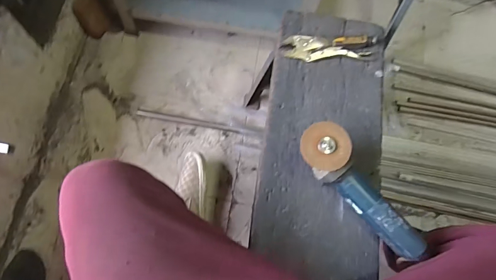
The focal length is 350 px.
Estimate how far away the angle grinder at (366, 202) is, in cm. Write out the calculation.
Edges: (313, 123), (412, 261)
Actual span across the line of sight ≈ 31.9 cm
Span in pixels = sqrt((412 - 313)^2 + (261 - 123)^2) = 170 px
Distance = focal length * actual span / span in pixels = 350 * 31.9 / 170 = 65.7 cm
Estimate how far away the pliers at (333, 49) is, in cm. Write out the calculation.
Edges: (280, 50), (371, 51)
Actual span across the line of sight ≈ 20.6 cm
Span in pixels = sqrt((371 - 280)^2 + (51 - 50)^2) = 91 px
Distance = focal length * actual span / span in pixels = 350 * 20.6 / 91 = 79.2 cm
